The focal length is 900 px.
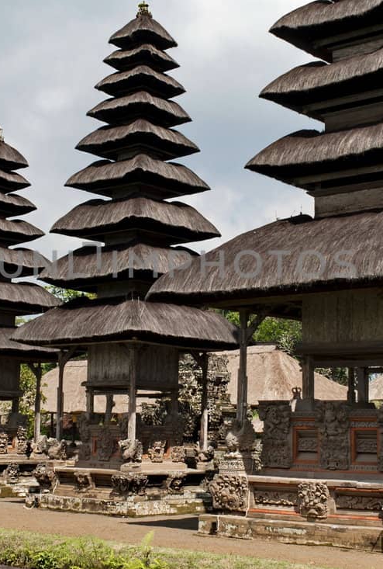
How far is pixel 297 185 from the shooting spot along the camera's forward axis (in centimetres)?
1918

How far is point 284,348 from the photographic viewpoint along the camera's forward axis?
178 ft

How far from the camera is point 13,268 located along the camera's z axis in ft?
107

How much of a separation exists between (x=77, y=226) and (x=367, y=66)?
34.5ft

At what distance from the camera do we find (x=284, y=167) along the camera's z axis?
60.2 feet

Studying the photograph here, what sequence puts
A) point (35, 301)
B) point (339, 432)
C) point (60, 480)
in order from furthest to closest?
point (35, 301), point (60, 480), point (339, 432)

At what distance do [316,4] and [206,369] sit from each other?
427 inches

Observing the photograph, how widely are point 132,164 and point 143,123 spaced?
1.43 meters

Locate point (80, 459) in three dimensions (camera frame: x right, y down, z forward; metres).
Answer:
(-2.92, 4.59, 23.65)

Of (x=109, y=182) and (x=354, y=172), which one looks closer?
(x=354, y=172)

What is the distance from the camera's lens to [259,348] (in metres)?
41.3

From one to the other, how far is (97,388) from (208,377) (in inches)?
322

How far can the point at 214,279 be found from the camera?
17515mm

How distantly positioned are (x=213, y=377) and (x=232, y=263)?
15.3 metres

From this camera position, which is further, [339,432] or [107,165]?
[107,165]

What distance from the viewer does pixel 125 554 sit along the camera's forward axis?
23.4 ft

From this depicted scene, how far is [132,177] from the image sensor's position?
983 inches

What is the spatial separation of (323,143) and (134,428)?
8.90 metres

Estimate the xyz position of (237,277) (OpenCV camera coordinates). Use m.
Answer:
(0.88, -0.14, 17.15)

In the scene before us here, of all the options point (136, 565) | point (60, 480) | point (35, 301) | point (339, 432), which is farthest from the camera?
point (35, 301)

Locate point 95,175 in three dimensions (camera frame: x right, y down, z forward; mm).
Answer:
(-2739, -3130, 25595)

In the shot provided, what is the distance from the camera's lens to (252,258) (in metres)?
17.4

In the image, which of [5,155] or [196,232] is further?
[5,155]
